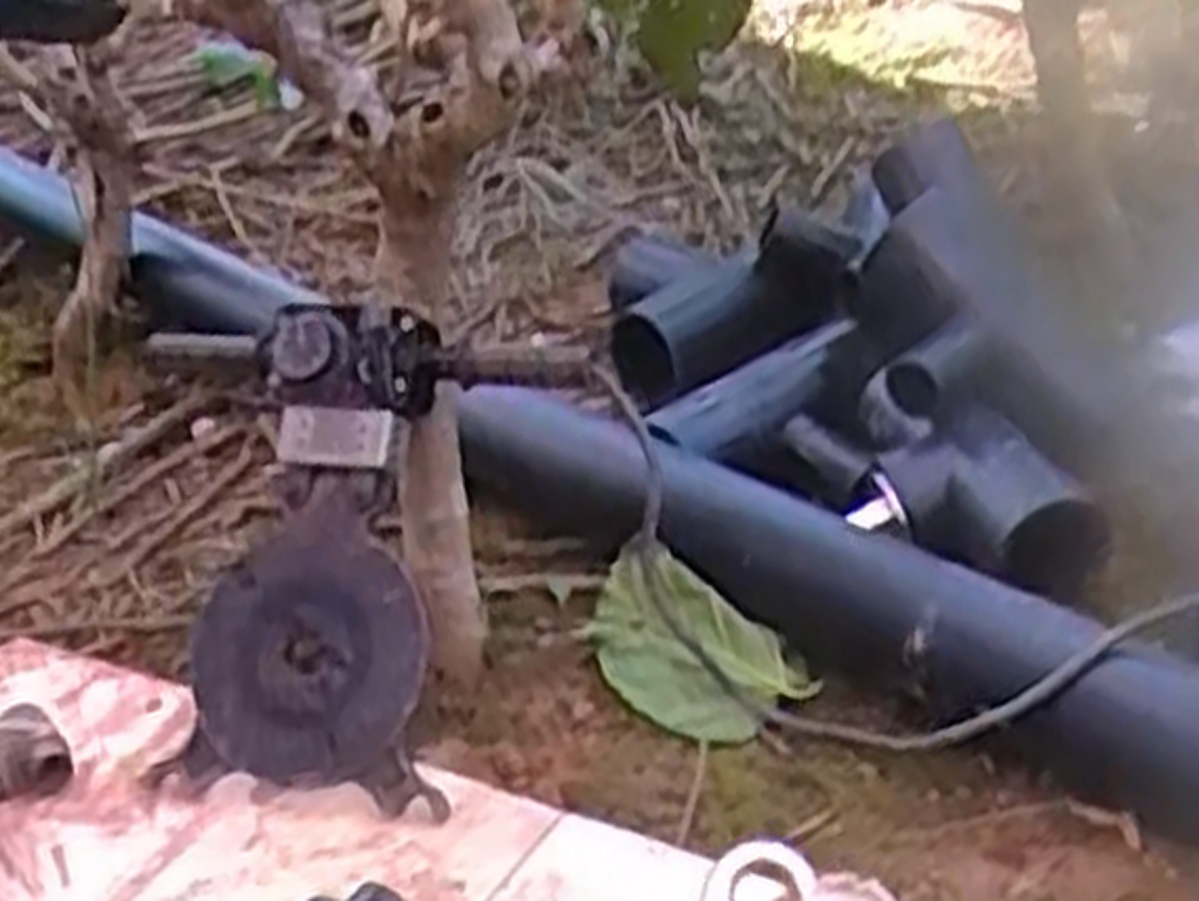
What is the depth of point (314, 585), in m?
1.075
